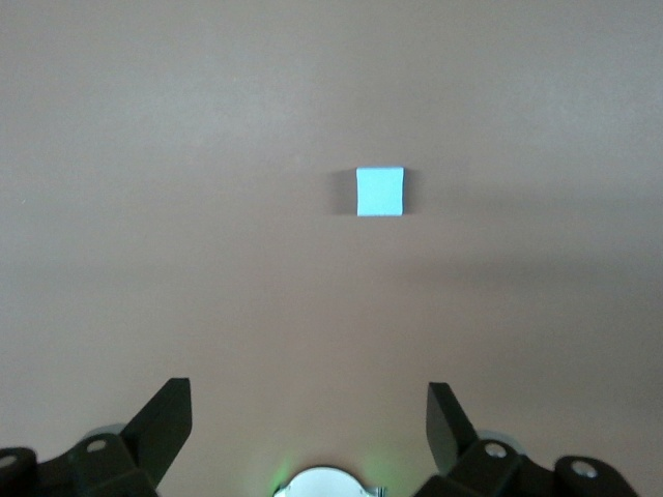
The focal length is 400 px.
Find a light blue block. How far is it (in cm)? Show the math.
Pixel: (378, 183)
Endpoints: (380, 167), (380, 215)
Size in pixels = 215 - 167 = 48 px
True size ≈ 6.4 cm
Distance = focal length × true size / size in pixels = 400 × 6.4 / 48 = 53.3 cm
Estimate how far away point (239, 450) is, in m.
0.696
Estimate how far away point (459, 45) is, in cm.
51.6
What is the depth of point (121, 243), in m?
0.619
